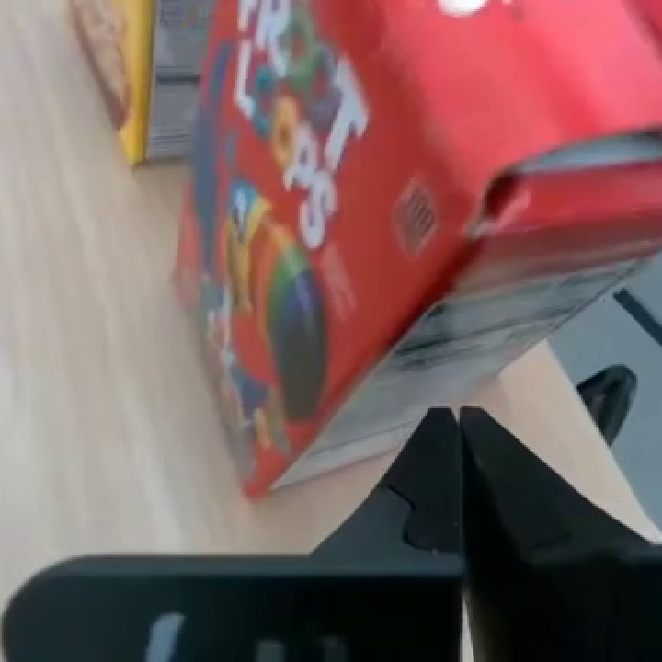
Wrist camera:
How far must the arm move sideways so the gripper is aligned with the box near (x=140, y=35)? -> 0.071 meters to the left, roughly.
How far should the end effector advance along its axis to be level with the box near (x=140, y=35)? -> Estimated 0.065 meters.
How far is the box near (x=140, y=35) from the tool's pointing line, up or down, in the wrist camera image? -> 0.073 meters up.
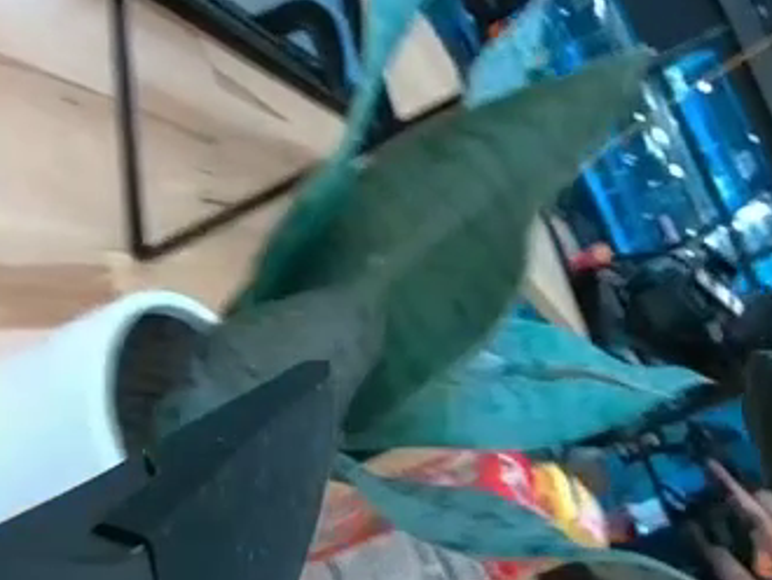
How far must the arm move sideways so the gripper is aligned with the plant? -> 0.032 meters to the left, roughly.
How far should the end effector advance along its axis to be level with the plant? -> Estimated 0.077 meters.
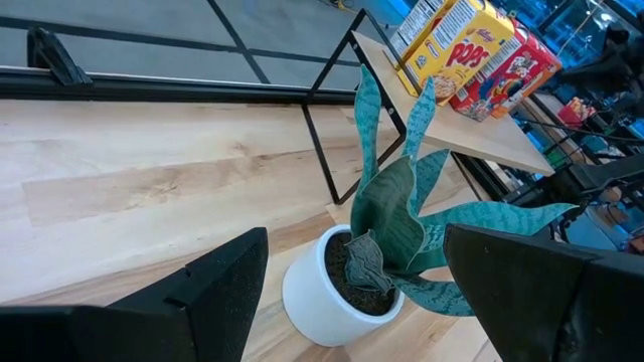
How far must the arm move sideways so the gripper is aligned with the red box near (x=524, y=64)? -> 0.243 meters to the right, roughly.
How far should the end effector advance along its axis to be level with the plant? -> Estimated 0.094 meters.
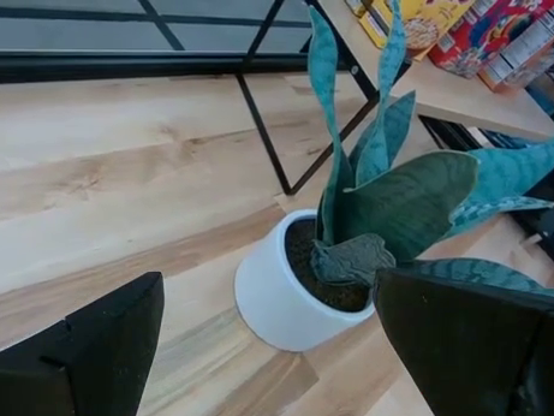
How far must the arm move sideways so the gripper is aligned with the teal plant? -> 0.065 meters to the right, roughly.
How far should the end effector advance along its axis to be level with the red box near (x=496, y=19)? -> Estimated 0.327 meters.
